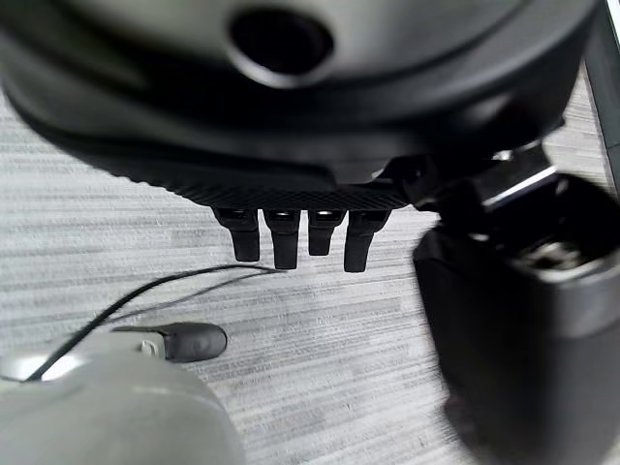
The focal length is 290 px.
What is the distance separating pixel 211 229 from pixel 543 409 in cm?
60.3

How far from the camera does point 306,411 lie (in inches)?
24.18

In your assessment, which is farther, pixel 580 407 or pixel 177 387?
pixel 177 387

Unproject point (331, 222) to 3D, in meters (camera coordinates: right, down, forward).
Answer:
(0.004, -0.010, 0.133)

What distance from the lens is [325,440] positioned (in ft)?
2.031

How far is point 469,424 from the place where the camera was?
105 millimetres

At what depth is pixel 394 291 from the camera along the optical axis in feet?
2.323

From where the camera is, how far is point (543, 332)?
0.073 meters

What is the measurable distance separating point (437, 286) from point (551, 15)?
61mm

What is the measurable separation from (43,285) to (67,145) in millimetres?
636

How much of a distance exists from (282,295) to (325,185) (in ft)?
1.858

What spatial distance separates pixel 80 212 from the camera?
0.545m

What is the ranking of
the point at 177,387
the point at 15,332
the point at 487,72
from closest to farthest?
1. the point at 487,72
2. the point at 177,387
3. the point at 15,332

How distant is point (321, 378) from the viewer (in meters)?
0.630

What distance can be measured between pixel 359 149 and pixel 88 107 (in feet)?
0.167

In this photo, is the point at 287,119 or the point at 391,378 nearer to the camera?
the point at 287,119

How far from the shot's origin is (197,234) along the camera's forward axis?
594 mm

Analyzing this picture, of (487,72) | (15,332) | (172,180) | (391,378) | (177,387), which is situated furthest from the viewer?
(391,378)

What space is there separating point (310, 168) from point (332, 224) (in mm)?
72

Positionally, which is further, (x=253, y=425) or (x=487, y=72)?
(x=253, y=425)

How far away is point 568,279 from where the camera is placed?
0.217 feet

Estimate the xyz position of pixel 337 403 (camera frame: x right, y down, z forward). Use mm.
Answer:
(30, 346, 637)

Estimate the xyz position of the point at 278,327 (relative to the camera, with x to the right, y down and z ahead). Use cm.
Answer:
(-9.5, 17.6, 61.3)
